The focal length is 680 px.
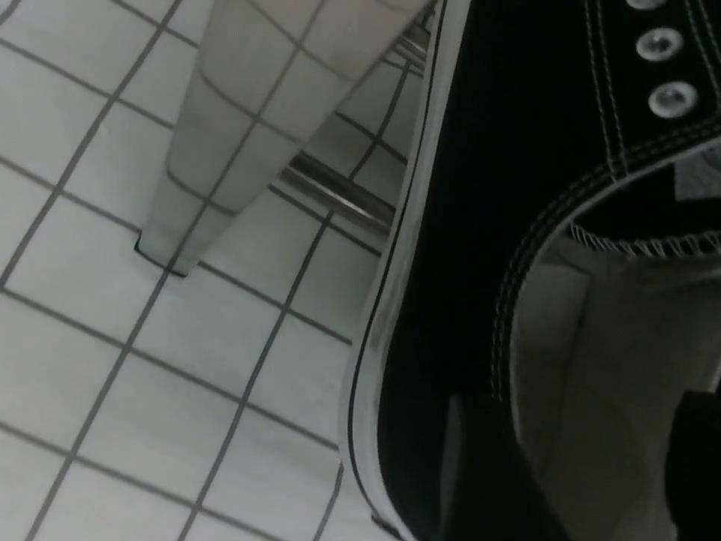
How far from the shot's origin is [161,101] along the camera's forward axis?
26.0 cm

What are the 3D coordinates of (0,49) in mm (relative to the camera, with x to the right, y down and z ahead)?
(-130, -80, 242)

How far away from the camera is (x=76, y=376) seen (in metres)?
0.24

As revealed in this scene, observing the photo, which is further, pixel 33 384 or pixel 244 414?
pixel 244 414

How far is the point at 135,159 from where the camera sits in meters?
0.25

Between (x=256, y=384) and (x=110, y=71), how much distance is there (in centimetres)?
13.3

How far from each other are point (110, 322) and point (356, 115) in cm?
13.2

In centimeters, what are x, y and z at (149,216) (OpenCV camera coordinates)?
(-7.3, -1.9, 23.1)

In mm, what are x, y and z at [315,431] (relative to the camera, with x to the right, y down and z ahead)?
(-19, 66, 275)

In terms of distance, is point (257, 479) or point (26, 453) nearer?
point (26, 453)

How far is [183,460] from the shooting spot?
0.25m

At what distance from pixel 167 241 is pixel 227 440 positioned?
0.271 ft

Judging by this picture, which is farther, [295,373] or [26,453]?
[295,373]

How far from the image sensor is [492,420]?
4.12 inches

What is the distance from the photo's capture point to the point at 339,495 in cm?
27.6

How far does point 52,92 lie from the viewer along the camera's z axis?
0.801ft

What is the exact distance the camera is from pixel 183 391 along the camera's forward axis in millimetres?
256

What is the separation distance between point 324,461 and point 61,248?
132 millimetres

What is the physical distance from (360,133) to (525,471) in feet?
0.71

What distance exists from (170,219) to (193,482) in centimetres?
10.3

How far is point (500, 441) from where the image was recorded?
0.326 ft
